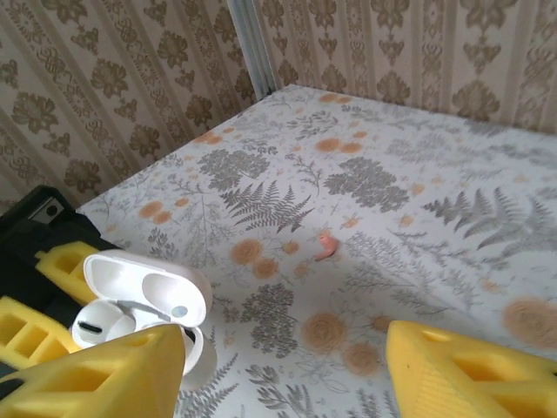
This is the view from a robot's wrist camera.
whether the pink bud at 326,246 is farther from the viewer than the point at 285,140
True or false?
False

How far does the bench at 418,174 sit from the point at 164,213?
Approximately 376mm

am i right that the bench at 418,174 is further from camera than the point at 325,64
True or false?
False

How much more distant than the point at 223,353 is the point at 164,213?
Approximately 206mm

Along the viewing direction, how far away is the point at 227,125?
Approximately 715mm

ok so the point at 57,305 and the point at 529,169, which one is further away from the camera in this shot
The point at 529,169

